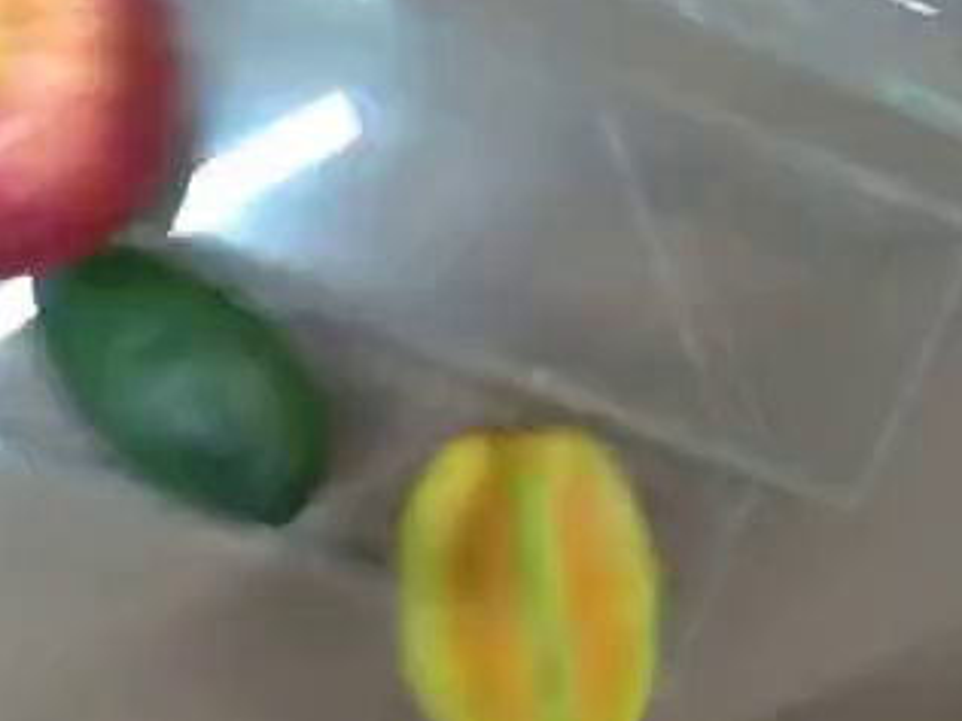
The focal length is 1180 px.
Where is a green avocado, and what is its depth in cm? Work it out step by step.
Location: (193, 390)
Edges: (123, 463), (236, 300)
Apparent span = sqrt((236 - 123)**2 + (463 - 300)**2) = 198 px
Real span ~ 5.1 cm
Distance = focal length * real span / apparent span = 1180 * 5.1 / 198 = 30.4 cm
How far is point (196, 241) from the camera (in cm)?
37.1
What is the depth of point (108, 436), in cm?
30.3
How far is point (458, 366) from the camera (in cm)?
38.4
